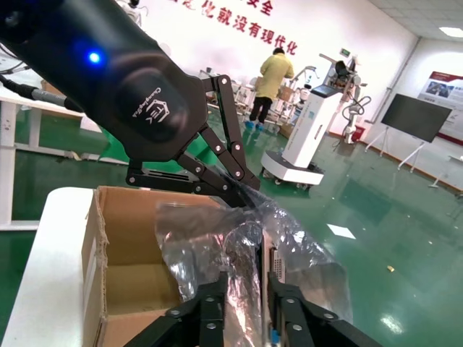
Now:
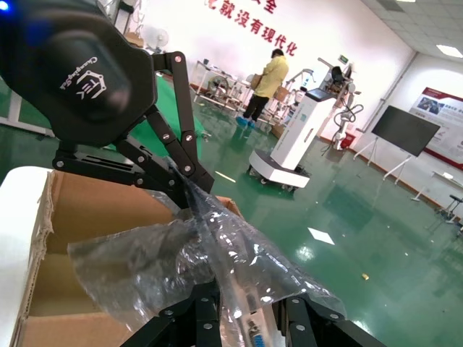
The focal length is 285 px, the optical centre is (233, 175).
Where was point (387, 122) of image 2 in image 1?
[396, 111]
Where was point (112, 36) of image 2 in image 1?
[171, 69]
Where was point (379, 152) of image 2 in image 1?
[391, 142]
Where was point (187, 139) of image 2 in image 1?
[237, 149]
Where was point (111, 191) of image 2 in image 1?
[148, 203]
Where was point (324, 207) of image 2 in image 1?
[341, 203]
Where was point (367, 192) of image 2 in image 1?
[383, 183]
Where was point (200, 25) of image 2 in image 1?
[199, 35]
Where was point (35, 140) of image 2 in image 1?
[56, 163]
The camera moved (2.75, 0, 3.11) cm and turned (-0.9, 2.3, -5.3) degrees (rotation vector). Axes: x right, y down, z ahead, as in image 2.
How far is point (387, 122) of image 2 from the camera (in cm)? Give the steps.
Same point in image 1: (396, 111)
Lens distortion: small
Corrected for the turn = (396, 111) rotated by (0.9, -2.3, 5.3) degrees = (387, 122)
Parallax in x = 387 − 387 = 0 px, too small to triangulate
Estimated depth ≈ 660.6 cm
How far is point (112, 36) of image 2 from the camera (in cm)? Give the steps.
Same point in image 1: (171, 69)
Lens distortion: small
Corrected for the turn = (171, 69) rotated by (0.9, -2.3, 5.3) degrees = (169, 57)
Parallax in x = 169 − 112 = 57 px
Pixels from centre = 169 − 233 = -64 px
Depth = (focal length × move right − pixels from centre × move ahead) ÷ parallax = (285 × 2.75 − (-64) × 3.11) ÷ 57 = (783.75 − (-199.04)) ÷ 57 = 982.79 ÷ 57 = 17.2 cm
